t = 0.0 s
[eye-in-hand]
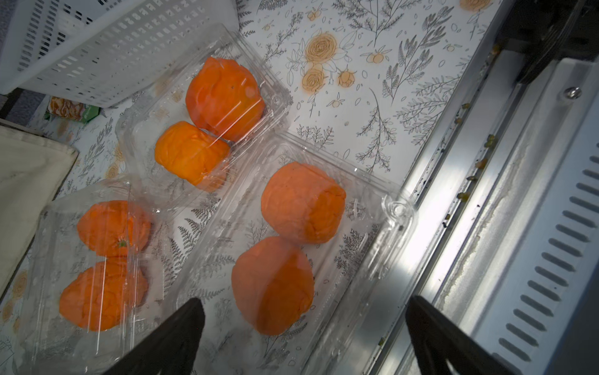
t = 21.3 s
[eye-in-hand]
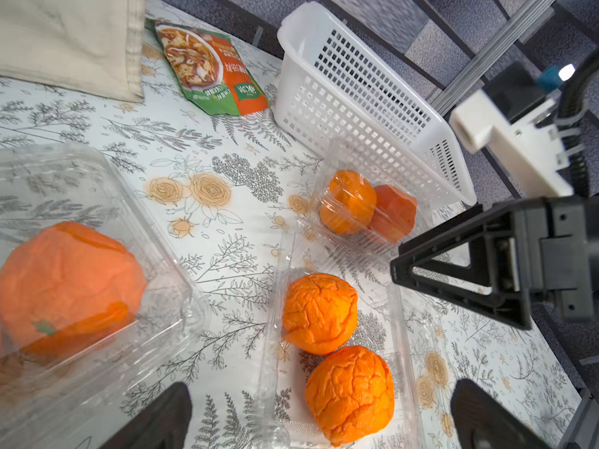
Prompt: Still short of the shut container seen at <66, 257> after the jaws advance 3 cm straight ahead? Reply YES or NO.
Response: YES

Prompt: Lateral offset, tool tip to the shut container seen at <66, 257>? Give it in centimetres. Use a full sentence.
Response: The off-center distance of the shut container seen at <66, 257> from the gripper centerline is 12.7 cm to the left.

